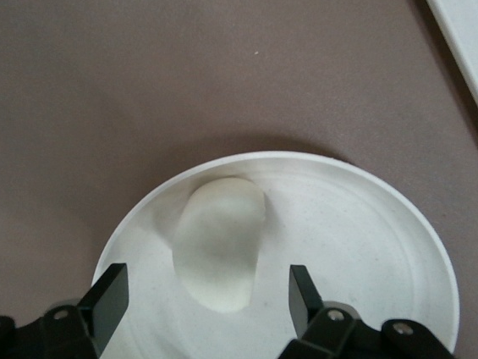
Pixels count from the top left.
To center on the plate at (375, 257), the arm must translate right.
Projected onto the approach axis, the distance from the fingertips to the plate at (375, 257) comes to 23 mm.
